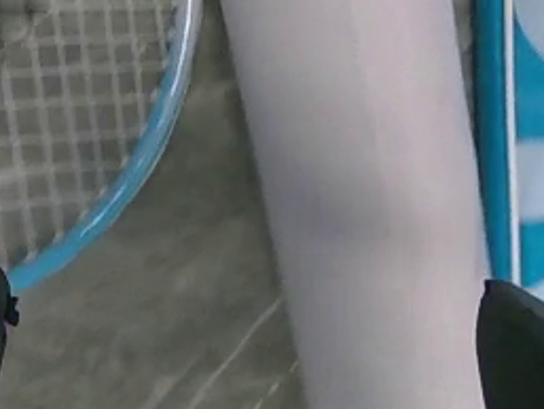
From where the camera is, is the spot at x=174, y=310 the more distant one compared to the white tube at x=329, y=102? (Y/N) Y
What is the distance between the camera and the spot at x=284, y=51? 21.7 centimetres
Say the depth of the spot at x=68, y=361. 27.0 centimetres
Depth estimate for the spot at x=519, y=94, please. 27.6 centimetres
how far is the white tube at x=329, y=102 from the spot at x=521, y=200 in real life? 10.3 centimetres
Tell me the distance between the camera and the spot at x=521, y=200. 28.6 centimetres
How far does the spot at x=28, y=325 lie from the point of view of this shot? 26.3 centimetres
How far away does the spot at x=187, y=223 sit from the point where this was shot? 27.2 centimetres
